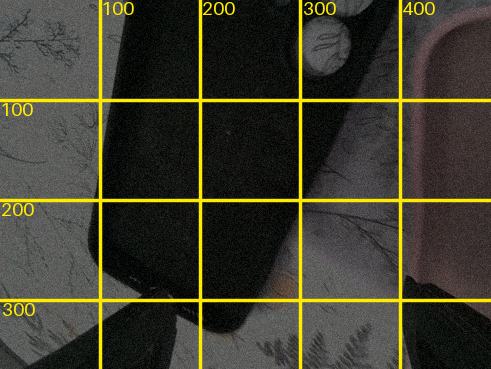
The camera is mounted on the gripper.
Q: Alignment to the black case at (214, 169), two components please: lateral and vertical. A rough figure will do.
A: 30 millimetres to the left; 25 millimetres up
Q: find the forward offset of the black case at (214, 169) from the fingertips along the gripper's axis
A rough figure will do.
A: 41 millimetres
